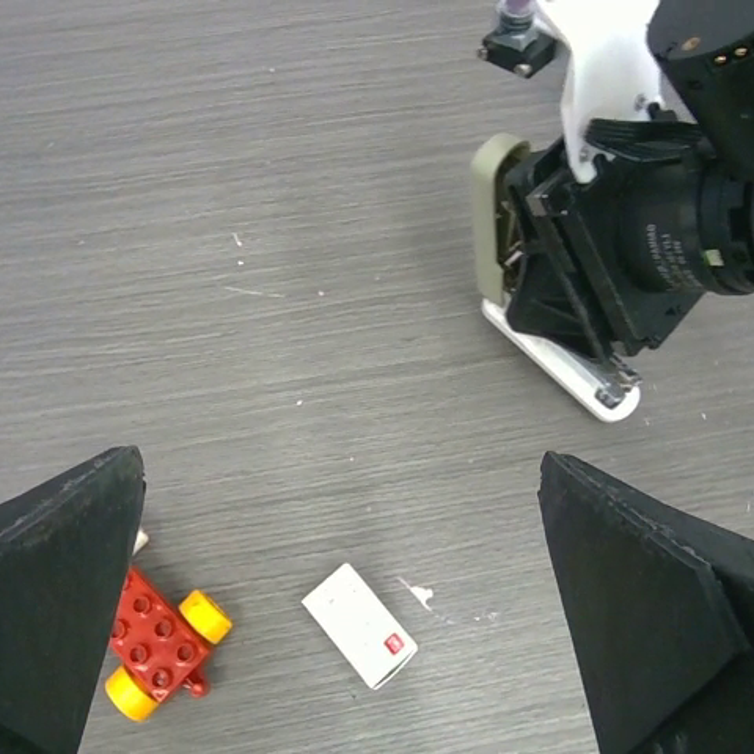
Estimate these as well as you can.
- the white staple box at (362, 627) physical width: 3.1 centimetres
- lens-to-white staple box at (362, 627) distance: 34.0 centimetres
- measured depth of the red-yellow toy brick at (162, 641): 32.6 centimetres
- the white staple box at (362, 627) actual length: 5.7 centimetres
